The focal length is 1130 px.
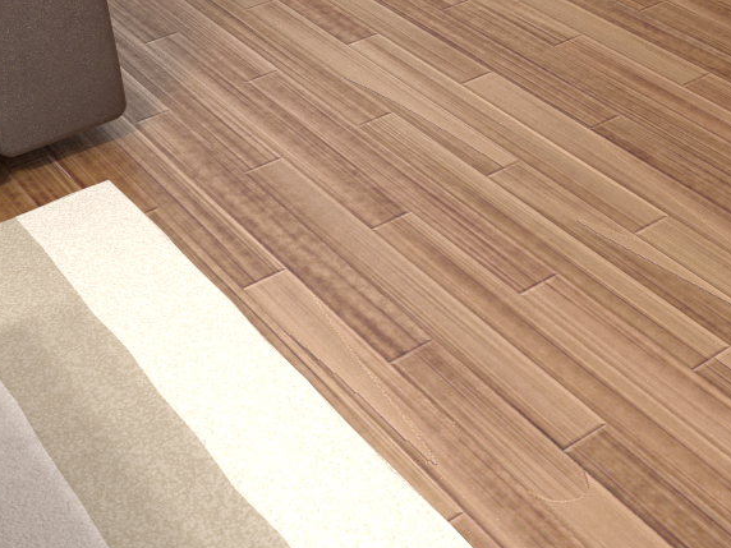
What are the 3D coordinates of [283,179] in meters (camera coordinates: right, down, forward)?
(-0.15, -0.17, 2.08)

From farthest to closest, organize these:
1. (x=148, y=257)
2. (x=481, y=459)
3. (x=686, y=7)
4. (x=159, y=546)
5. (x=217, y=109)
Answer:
(x=686, y=7), (x=217, y=109), (x=148, y=257), (x=481, y=459), (x=159, y=546)

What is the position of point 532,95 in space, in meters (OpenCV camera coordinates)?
(0.34, -0.36, 2.28)

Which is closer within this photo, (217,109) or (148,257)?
(148,257)

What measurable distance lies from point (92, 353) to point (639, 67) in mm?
1287

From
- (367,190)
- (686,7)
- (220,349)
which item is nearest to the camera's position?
(220,349)

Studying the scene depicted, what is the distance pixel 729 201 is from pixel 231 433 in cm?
98

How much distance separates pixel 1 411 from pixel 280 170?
0.71 meters

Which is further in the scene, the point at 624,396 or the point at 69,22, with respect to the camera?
the point at 69,22

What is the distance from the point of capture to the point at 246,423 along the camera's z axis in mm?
1599

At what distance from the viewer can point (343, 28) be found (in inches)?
99.5

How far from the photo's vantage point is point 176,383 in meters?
1.67

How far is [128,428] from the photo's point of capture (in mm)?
1598

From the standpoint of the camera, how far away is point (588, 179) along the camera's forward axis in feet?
6.70

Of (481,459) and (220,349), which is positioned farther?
(220,349)

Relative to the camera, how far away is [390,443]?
157 cm

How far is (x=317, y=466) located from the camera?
5.03ft

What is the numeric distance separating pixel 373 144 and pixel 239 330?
57cm

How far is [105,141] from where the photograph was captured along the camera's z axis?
2.20 m

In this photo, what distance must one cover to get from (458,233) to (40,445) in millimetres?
769

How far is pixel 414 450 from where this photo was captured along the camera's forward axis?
5.11 ft

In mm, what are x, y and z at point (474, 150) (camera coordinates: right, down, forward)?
(206, -233, 2129)

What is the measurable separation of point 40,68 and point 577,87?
1040 millimetres
